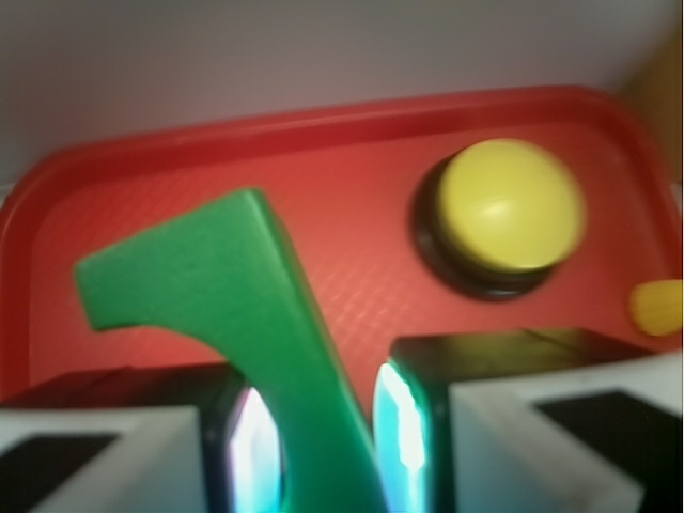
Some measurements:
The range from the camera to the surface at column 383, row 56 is seven inches.
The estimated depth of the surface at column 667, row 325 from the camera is seven inches.
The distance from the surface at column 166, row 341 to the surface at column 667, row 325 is eleven inches.
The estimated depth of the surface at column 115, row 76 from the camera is six inches.
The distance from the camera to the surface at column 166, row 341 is seven inches.
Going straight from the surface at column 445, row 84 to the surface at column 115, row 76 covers seven inches.
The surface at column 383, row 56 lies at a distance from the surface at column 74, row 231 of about eight inches.
